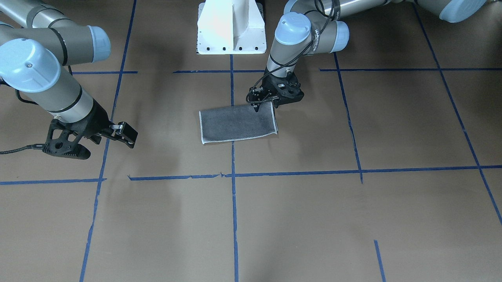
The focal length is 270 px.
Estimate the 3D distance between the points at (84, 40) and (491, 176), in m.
1.208
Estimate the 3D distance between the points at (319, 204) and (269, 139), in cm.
25.4
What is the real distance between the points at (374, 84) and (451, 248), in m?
0.582
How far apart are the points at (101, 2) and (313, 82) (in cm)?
92.6
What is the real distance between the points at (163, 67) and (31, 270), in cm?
71.5
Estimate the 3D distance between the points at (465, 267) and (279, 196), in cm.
54.8
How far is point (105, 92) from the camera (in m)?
0.933
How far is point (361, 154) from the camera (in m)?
0.883
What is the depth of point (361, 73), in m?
1.016
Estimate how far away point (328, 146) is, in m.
0.886
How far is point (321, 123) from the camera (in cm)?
92.3
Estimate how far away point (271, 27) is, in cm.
108.5
